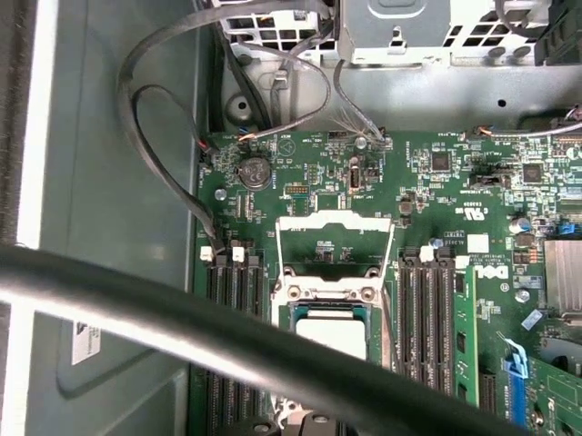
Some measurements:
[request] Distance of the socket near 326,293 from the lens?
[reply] 226 mm.
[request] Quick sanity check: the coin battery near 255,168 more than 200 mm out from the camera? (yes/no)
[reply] Yes.
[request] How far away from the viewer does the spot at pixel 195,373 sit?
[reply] 234 mm.
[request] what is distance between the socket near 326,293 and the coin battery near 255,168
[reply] 94 mm.
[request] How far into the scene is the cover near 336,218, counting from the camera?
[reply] 235 mm.
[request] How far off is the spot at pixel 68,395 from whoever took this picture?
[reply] 123 mm.
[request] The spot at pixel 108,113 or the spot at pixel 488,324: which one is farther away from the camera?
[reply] The spot at pixel 488,324.
